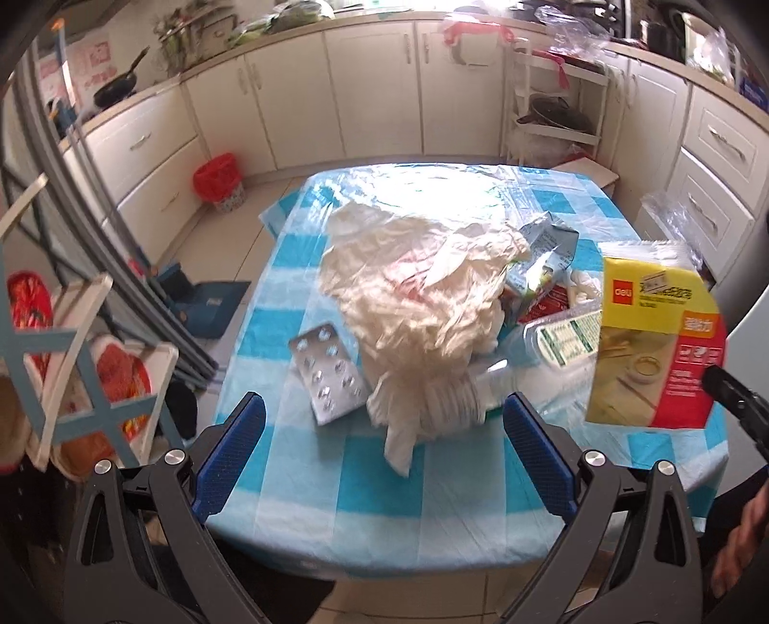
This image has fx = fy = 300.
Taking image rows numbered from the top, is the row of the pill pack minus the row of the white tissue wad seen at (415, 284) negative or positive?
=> positive
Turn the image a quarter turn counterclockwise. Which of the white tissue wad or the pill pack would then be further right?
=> the pill pack
